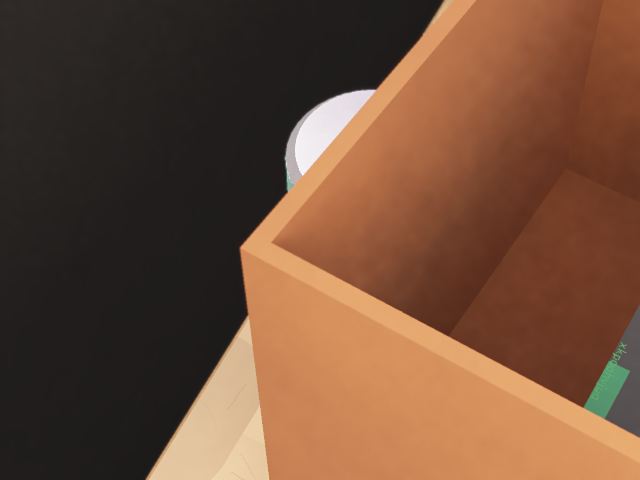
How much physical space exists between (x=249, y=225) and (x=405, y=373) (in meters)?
1.251

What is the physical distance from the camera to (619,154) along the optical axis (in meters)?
0.595

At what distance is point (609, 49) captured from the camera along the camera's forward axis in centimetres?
55.0

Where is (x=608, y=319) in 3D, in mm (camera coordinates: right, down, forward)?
(137, 38, 569)

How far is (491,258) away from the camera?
0.570 metres

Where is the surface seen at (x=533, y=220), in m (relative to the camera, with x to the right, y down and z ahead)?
(0.108, -0.010, 0.605)

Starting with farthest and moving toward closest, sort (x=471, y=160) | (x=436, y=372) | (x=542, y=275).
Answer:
1. (x=542, y=275)
2. (x=471, y=160)
3. (x=436, y=372)

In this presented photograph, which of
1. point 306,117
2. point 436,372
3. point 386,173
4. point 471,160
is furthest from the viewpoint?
point 306,117

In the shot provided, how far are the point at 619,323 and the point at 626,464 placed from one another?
284mm

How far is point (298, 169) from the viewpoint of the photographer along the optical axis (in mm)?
489

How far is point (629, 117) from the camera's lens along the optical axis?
22.56 inches

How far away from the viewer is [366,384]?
0.343m

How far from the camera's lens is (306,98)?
5.249ft

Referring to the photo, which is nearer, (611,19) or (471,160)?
(471,160)

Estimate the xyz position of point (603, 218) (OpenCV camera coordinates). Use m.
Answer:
(0.143, -0.011, 0.605)

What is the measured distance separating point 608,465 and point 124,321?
1.054m

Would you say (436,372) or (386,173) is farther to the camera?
(386,173)

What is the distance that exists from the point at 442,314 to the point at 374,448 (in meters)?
0.172

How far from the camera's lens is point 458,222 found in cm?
48.9

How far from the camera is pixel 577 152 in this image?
61.1 cm

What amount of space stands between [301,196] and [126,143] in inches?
33.56

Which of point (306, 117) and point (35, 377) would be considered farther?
point (35, 377)

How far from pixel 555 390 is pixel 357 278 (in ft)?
0.577
